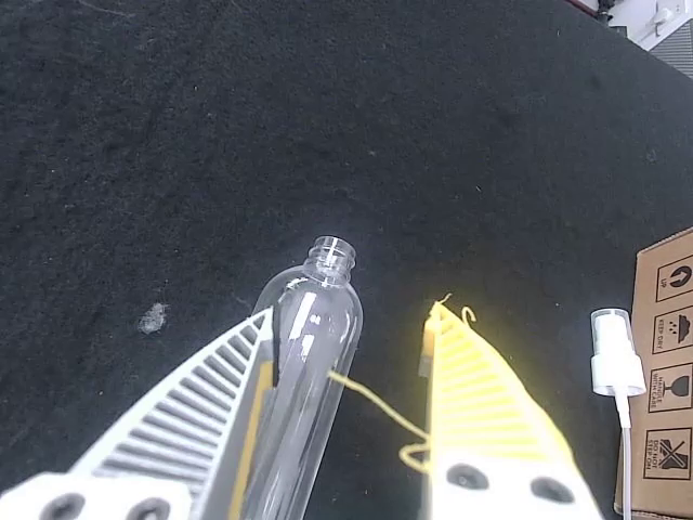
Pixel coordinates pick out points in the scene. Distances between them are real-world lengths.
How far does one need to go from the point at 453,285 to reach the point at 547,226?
0.261ft

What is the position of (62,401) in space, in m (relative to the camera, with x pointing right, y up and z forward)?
(-0.096, -0.053, 0.175)

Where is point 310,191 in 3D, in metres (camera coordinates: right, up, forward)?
(-0.011, 0.030, 0.241)

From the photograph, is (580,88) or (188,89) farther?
(580,88)

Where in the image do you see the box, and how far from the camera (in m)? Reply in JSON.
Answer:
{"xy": [664, 390], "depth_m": 0.239}

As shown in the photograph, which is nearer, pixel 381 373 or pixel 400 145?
pixel 381 373

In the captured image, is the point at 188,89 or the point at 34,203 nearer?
the point at 34,203

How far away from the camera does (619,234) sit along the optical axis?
0.985ft

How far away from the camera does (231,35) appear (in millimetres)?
267

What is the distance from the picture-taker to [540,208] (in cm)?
28.8

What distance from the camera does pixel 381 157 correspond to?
0.265 metres

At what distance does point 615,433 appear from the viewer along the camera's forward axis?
0.800 feet

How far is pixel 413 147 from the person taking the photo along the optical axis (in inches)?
10.83

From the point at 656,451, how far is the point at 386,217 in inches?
6.48

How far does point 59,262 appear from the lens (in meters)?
0.193

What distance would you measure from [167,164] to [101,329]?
0.079m

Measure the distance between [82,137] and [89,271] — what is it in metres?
0.063

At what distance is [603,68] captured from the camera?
363mm
